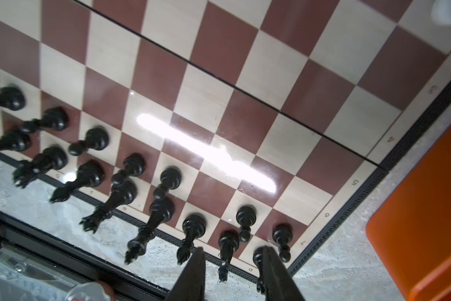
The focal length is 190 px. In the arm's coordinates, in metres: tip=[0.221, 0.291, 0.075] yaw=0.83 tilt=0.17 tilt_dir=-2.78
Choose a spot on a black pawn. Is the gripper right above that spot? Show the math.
Black pawn: at (10, 98)
Where the gripper would land: (242, 192)
Offset right in the image ≈ -0.164 m
Offset up in the image ≈ 0.063 m
Image right, in the arm's axes = (cos(yaw), sin(yaw)) = (cos(0.83), sin(0.83)) = (0.675, 0.738)
Image up, in the arm's axes = (-sin(yaw), cos(yaw)) = (-0.738, 0.675)
Move = offset right × image right + offset up × image up = -0.164 × (0.675, 0.738) + 0.063 × (-0.738, 0.675) = (-0.157, -0.079) m
New position = tip + move = (0.221, 0.291) + (-0.157, -0.079) = (0.064, 0.212) m
Distance to move = √((-0.157)² + (-0.079)²) = 0.176 m
Lined up (within 0.02 m)? 0.176 ≥ 0.02, so no
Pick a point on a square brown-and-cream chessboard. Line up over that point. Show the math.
Square brown-and-cream chessboard: at (282, 104)
Where the gripper would land: (242, 192)
Offset right in the image ≈ 0.024 m
Offset up in the image ≈ 0.063 m
Image right, in the arm's axes = (cos(yaw), sin(yaw)) = (cos(0.83), sin(0.83)) = (0.675, 0.738)
Image up, in the arm's axes = (-sin(yaw), cos(yaw)) = (-0.738, 0.675)
Move = offset right × image right + offset up × image up = 0.024 × (0.675, 0.738) + 0.063 × (-0.738, 0.675) = (-0.030, 0.060) m
New position = tip + move = (0.221, 0.291) + (-0.030, 0.060) = (0.191, 0.351) m
Distance to move = √((-0.030)² + 0.060²) = 0.067 m
Lined up before the move (within 0.02 m)? 0.067 ≥ 0.02, so no
